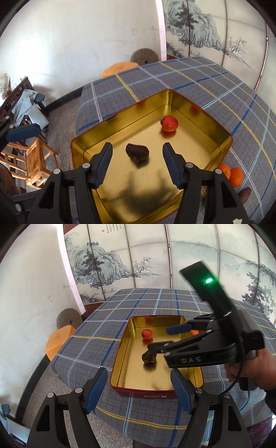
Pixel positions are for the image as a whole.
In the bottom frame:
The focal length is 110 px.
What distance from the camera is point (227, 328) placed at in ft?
0.250

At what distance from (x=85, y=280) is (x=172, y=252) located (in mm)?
1261

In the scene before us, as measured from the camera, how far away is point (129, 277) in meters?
1.146

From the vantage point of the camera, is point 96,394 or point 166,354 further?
point 166,354

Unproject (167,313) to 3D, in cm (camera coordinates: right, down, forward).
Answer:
(12.2, -11.3, 42.0)

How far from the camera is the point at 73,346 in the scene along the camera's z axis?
1.147ft

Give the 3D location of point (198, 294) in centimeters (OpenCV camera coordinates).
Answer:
(5.6, -4.3, 8.1)

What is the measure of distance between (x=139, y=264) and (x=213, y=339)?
1221 millimetres

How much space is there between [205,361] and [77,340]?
41.9cm

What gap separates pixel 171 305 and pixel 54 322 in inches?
61.61

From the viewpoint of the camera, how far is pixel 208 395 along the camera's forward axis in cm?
6.2

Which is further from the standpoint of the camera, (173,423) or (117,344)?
(117,344)

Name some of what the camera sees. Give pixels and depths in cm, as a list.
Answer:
- gold tin tray (119, 355): 23.9 cm
- round millstone (69, 317): 135.8 cm
- red fruit (147, 334): 30.3 cm
- dark brown wrinkled fruit (149, 358): 24.2 cm
- orange stool (58, 341): 67.2 cm

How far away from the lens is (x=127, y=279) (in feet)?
3.841

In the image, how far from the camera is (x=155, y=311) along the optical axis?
0.442 meters

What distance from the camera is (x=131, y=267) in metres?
1.050

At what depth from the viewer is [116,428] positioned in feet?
0.558

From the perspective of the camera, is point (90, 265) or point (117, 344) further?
point (90, 265)
